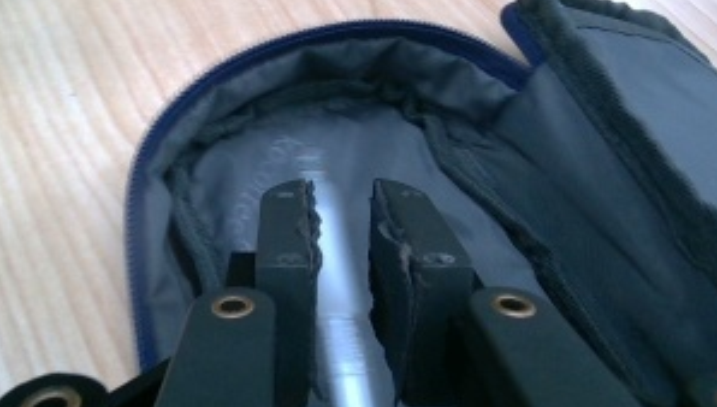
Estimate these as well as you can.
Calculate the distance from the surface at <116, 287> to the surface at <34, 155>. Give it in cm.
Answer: 5.5 centimeters
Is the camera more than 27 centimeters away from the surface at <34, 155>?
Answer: no
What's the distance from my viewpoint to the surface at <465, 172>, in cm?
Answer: 16.8 centimeters
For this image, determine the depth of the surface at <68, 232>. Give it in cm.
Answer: 14.7 centimeters
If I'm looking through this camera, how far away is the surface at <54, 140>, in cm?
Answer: 16.1 centimeters
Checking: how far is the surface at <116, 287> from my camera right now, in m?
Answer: 0.142 meters
